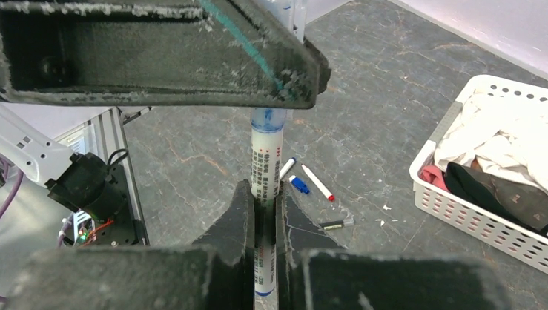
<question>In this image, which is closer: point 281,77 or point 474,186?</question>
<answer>Point 281,77.</answer>
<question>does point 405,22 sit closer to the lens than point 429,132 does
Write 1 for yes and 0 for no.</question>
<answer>0</answer>
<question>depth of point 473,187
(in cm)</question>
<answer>Roughly 35.5 cm.</answer>
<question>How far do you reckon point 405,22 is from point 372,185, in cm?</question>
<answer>Roughly 42.2 cm.</answer>
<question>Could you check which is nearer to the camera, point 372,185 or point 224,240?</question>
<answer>Point 224,240.</answer>
